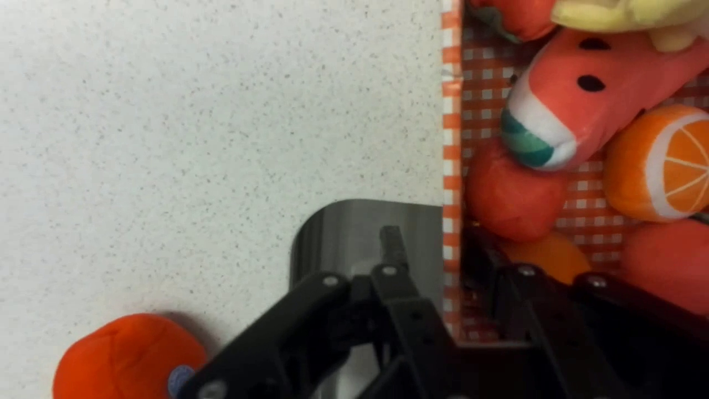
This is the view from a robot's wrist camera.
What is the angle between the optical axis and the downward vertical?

About 16°

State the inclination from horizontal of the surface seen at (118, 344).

About 78°

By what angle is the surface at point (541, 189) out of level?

About 16°

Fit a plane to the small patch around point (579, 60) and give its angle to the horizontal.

About 35°

